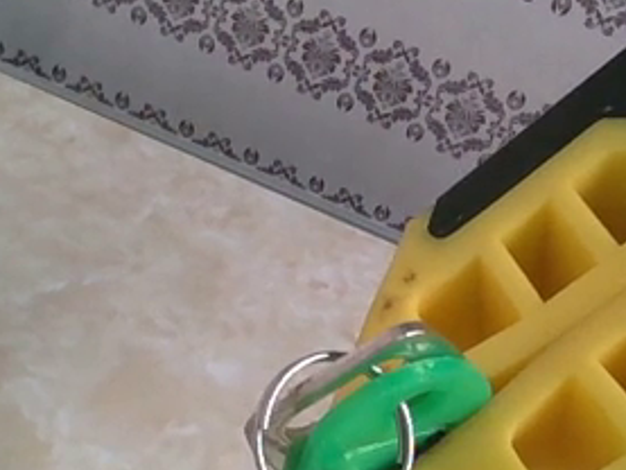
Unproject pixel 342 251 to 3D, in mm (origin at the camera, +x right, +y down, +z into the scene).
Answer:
(21, 12, 617)

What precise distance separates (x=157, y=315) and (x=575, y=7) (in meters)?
0.350

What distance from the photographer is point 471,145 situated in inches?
26.89

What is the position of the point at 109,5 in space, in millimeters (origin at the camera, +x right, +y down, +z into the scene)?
(-161, -182, 720)

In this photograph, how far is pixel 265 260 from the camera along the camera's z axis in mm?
585

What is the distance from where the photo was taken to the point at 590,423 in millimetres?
97

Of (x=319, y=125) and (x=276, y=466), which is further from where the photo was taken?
(x=319, y=125)

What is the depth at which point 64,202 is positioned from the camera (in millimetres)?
574

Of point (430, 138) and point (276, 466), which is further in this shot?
point (430, 138)

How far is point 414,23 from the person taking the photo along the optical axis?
2.134 feet

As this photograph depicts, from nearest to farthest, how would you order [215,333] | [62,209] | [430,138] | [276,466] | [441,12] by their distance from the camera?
[276,466] → [215,333] → [62,209] → [441,12] → [430,138]

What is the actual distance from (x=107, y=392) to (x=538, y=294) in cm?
37.7

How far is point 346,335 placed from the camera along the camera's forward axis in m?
0.548

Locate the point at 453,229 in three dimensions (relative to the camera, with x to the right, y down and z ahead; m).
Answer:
(0.018, -0.001, 0.112)

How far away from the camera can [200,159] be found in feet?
2.287

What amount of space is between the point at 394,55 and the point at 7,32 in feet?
1.092

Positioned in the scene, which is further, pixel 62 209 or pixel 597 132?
pixel 62 209

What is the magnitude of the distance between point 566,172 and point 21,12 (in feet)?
2.352

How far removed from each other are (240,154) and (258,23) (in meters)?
0.115

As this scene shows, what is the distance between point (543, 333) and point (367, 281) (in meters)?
0.497

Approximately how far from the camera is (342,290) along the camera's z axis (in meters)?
0.584

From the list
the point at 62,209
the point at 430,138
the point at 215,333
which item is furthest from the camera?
the point at 430,138

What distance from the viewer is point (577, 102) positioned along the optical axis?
0.112 m
